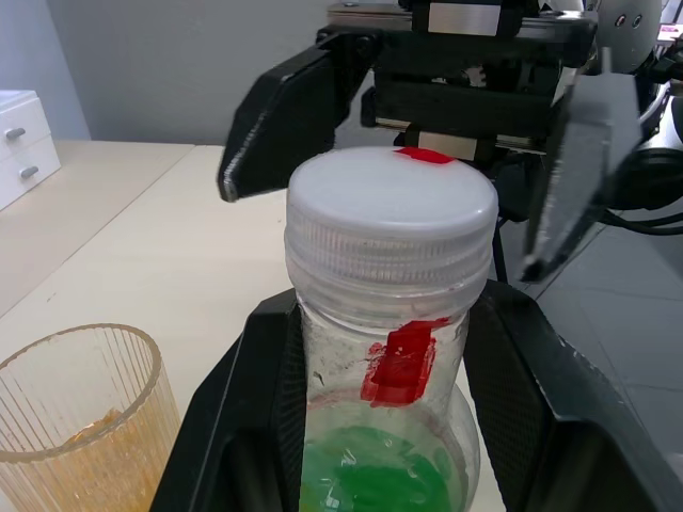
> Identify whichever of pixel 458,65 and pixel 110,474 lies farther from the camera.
pixel 110,474
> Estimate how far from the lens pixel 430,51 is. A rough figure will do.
5 inches
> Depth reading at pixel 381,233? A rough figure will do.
2 inches
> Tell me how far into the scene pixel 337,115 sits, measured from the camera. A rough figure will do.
5 inches
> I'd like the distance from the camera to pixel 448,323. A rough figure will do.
3 inches
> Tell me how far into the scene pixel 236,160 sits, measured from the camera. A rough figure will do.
3 inches
